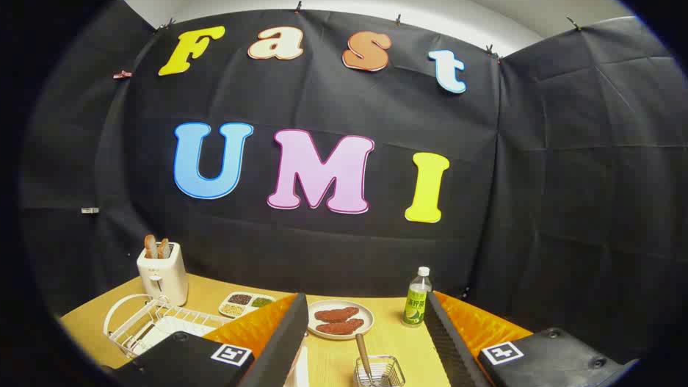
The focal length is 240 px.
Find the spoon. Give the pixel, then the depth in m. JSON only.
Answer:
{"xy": [363, 354], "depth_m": 0.316}

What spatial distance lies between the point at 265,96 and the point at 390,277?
883 millimetres

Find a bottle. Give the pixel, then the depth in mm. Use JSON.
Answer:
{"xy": [417, 297], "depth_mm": 527}

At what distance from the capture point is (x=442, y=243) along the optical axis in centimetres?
87.1

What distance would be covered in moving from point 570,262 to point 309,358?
0.872m

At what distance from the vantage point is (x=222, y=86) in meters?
0.733

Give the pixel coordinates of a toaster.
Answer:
(162, 275)

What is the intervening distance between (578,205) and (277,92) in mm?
1151

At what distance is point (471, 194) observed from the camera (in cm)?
88.6

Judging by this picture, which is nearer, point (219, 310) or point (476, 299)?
point (219, 310)

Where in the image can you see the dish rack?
(141, 324)

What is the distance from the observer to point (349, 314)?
0.582 m

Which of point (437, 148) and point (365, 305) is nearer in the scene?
point (365, 305)

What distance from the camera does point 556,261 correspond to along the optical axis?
0.568 m

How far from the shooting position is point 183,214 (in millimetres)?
741

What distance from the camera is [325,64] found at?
77.8 centimetres

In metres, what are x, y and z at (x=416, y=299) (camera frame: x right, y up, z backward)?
(0.176, -0.307, -0.528)

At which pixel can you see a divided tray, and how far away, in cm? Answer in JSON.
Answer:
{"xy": [246, 303], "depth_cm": 59.1}

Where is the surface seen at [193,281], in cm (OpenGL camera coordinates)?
(-54.4, -34.6, -67.2)

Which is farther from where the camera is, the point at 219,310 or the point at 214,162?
the point at 214,162

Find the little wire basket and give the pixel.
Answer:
(379, 380)

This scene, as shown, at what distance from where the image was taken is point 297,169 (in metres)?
0.776

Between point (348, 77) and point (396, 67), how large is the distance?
20.7 cm
